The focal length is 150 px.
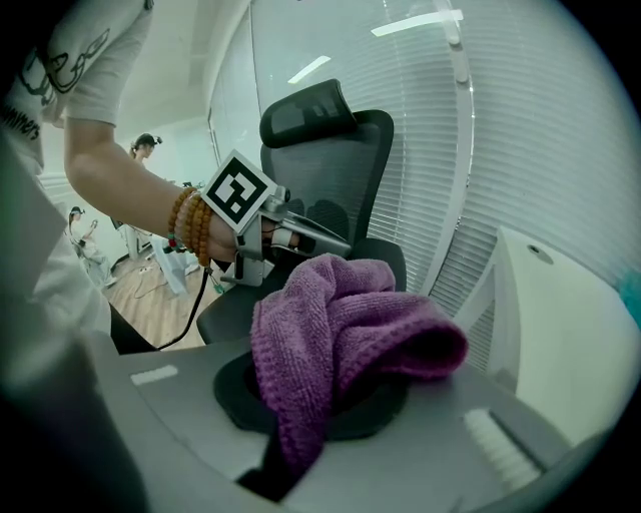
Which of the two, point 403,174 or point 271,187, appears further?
point 403,174

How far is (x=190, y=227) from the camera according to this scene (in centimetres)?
14.5

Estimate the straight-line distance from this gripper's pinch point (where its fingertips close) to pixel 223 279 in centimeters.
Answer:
16.0

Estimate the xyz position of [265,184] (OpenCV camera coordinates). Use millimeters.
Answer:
(-51, -68, 141)

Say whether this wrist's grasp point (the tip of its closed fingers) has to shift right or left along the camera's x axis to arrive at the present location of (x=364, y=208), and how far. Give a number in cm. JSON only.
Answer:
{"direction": "right", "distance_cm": 14.8}

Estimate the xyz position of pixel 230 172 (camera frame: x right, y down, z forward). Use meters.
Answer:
(-0.090, -0.084, 0.136)

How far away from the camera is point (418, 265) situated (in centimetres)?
48.3

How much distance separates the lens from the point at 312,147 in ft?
1.500

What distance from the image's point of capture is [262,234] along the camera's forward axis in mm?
172

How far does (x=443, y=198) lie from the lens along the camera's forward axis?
0.340m

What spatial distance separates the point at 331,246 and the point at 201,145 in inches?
200.17

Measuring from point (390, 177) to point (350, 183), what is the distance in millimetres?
146

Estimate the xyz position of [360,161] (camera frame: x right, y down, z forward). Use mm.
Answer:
(127, -268, 399)

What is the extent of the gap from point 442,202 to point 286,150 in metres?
0.553

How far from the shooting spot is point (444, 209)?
34.9 centimetres

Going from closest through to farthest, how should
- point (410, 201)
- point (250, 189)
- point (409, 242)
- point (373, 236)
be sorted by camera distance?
point (250, 189) → point (410, 201) → point (409, 242) → point (373, 236)

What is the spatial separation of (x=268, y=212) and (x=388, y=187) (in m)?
0.457

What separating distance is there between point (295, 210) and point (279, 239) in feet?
1.335

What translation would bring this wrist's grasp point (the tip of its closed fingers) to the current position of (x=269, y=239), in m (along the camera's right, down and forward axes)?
(-0.050, -0.068, 0.072)

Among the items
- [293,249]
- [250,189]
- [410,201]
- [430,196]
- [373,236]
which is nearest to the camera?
[250,189]

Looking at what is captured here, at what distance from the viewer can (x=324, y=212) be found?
50.1 centimetres

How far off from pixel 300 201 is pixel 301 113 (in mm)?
298

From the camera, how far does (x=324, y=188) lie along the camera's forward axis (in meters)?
0.480

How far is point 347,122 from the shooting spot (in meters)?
0.342

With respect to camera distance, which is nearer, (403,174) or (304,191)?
(403,174)

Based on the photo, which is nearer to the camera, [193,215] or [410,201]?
[193,215]
